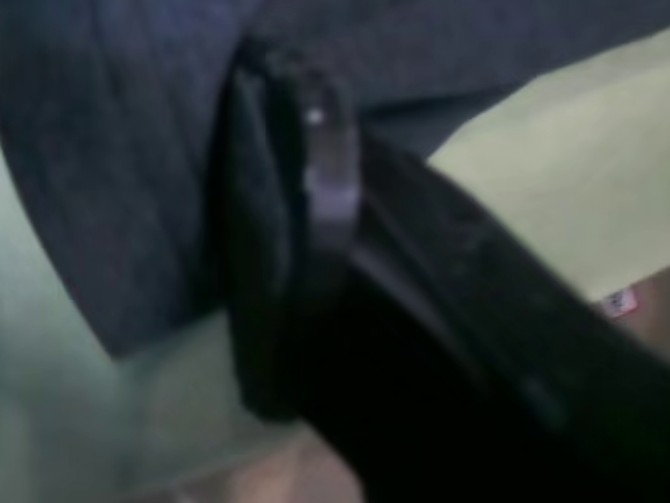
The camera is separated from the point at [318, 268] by 8 cm.
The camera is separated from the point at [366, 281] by 8 cm.
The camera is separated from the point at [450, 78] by 14 cm.
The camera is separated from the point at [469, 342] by 7 cm.
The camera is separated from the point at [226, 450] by 16 cm.
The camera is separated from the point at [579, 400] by 7 cm.
